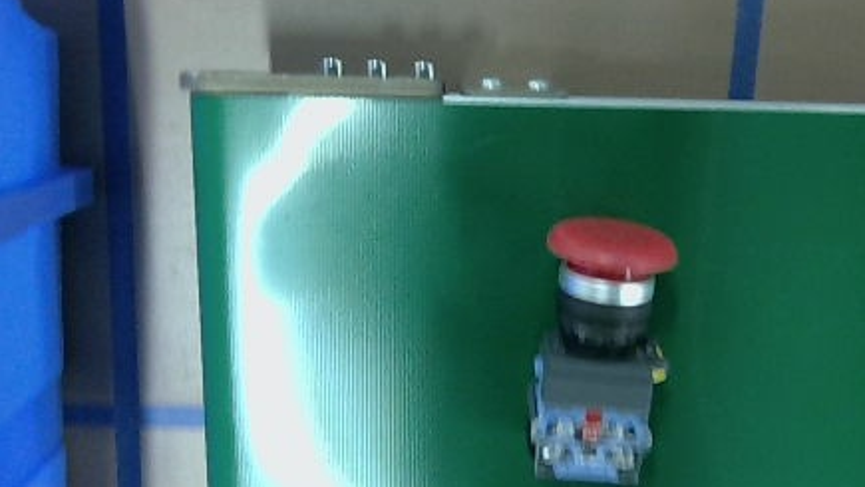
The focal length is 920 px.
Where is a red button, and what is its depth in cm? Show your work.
Location: (609, 249)
Edge pixels: (547, 242), (676, 255)
Size in pixels = √((676 − 547)² + (255 − 242)²) = 130 px
Actual size ≈ 4.1 cm
Distance from the camera = focal length × actual size ÷ size in pixels = 920 × 4.1 ÷ 130 = 29.0 cm
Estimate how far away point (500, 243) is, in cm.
29.6
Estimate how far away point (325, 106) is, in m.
0.285
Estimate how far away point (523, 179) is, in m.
0.291
